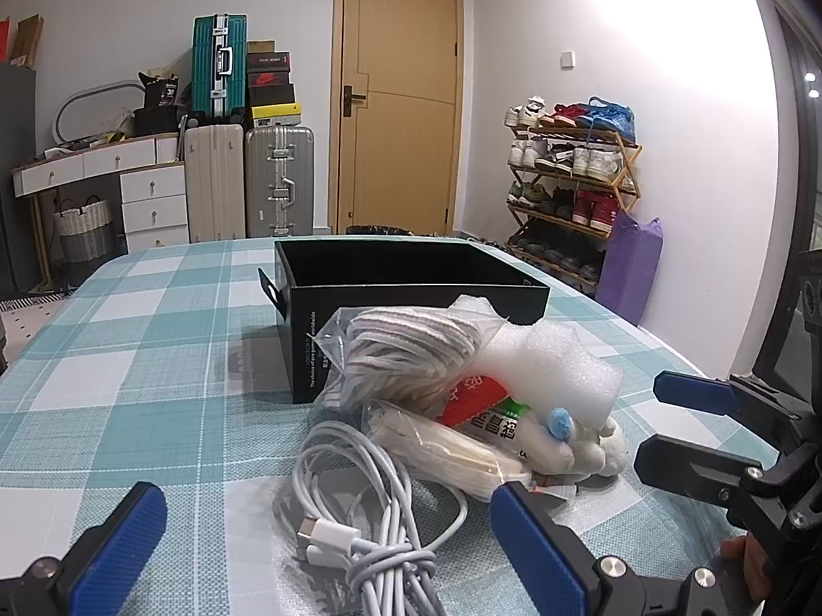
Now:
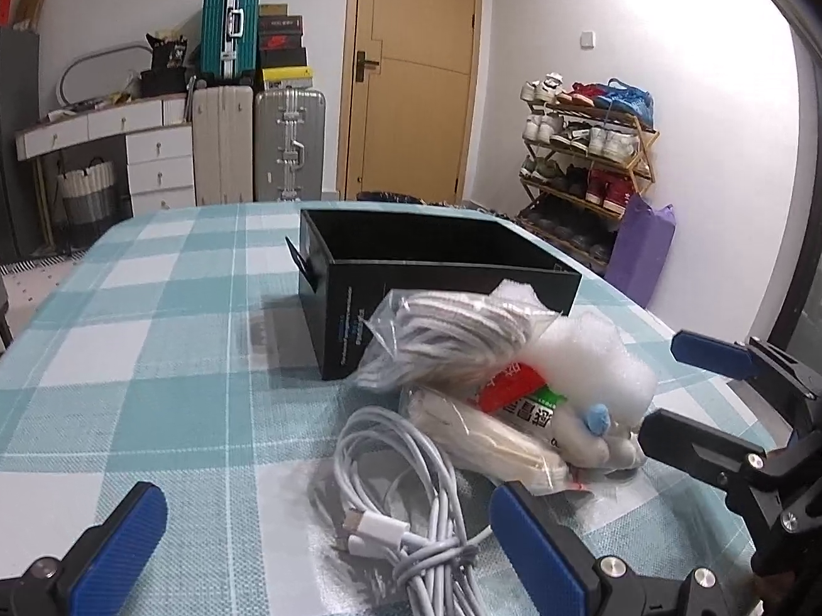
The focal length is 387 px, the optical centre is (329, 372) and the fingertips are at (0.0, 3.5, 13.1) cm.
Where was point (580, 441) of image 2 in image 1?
[544, 447]
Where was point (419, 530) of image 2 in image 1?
[376, 538]
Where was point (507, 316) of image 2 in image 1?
[452, 325]
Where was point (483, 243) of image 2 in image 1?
[447, 263]
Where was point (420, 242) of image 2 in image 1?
[383, 265]
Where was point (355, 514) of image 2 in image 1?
[310, 522]
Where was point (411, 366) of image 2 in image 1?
[360, 378]
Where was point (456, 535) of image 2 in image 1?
[409, 542]
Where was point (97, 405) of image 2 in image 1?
[81, 427]
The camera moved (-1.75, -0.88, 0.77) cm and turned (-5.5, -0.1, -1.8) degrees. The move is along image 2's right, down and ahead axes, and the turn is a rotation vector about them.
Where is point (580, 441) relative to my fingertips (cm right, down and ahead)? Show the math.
Match in image 1: (544, 447)
Lens distortion: too large to triangulate
Depth ≈ 13.6 cm
Right of the camera ≈ 10.6 cm
Down from the camera ≈ 2.9 cm
From the fingertips = (right, down, depth) - fingertips = (10.6, 2.9, 13.6) - (0.0, 3.5, 13.1) = (10.6, -0.6, 0.5) cm
Between the fingers? no
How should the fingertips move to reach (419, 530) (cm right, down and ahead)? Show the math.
Match in image 1: (376, 538)
Lens distortion: too large to triangulate
Depth ≈ 15.0 cm
Right of the camera ≈ 3.8 cm
Down from the camera ≈ 6.6 cm
From the fingertips = (right, down, depth) - fingertips = (3.8, 6.6, 15.0) - (0.0, 3.5, 13.1) = (3.8, 3.1, 1.9) cm
Between the fingers? no
